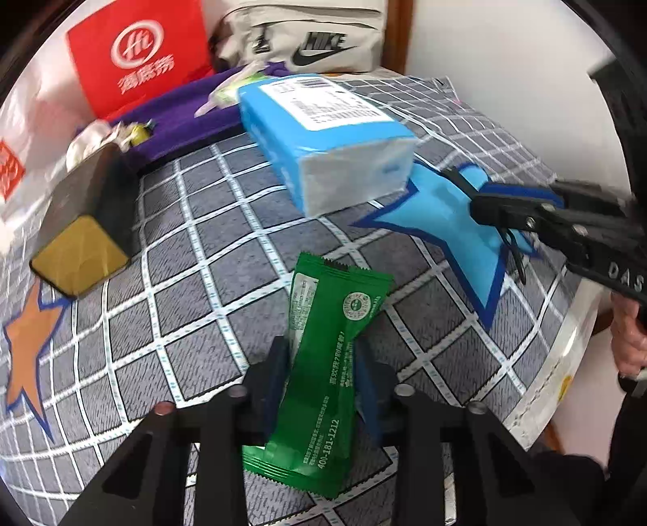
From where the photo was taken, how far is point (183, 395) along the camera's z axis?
109mm

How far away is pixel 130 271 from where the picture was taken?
0.472 feet

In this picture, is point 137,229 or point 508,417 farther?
point 137,229

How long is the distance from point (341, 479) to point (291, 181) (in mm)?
168

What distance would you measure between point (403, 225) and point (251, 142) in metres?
0.172

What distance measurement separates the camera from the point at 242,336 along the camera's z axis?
0.411ft

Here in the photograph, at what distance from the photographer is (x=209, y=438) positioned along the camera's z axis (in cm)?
5.3

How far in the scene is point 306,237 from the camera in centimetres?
15.6

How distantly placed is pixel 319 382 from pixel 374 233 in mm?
99

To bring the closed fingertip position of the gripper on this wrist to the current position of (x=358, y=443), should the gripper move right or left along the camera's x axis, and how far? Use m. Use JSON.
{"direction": "right", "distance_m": 0.019}

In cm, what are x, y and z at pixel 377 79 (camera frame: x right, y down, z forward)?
(11.1, -38.6, 35.0)

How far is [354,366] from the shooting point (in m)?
0.107

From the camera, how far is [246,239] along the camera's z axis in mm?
155

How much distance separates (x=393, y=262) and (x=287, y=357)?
0.084 meters

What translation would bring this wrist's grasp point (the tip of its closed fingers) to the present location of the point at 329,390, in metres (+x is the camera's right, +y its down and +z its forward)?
(0.005, 0.016, -0.023)

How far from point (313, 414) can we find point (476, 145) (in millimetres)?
340

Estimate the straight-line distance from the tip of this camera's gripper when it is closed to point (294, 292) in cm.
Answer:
3.2

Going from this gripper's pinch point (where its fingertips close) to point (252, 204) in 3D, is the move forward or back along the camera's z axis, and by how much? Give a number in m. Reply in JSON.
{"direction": "forward", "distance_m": 0.042}

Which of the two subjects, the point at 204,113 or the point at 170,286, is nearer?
the point at 170,286

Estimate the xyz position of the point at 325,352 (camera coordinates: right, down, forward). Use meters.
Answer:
(0.003, 0.034, 0.116)

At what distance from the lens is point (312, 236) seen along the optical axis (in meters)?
0.156

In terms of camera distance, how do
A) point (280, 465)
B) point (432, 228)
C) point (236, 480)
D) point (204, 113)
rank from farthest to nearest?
point (204, 113), point (432, 228), point (280, 465), point (236, 480)

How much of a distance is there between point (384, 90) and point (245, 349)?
43.2 centimetres

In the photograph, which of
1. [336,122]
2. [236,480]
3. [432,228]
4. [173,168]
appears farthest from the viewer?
[173,168]

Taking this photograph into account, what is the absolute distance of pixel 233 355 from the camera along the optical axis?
12.1 cm

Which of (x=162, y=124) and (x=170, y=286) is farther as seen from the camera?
(x=162, y=124)

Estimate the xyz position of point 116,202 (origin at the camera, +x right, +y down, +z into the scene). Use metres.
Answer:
(-0.158, -0.061, 0.137)
